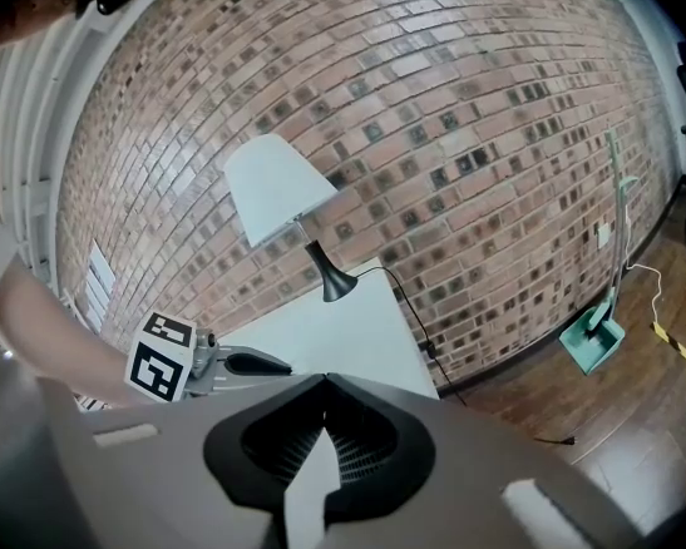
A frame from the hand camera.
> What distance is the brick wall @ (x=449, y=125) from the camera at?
15.3in
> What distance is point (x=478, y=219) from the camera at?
18.6in
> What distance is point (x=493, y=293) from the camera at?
21.6in
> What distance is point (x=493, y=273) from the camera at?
20.6in
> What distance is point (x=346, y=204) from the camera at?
19.1in
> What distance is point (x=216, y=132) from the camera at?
16.2in
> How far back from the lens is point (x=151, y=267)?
23.4in
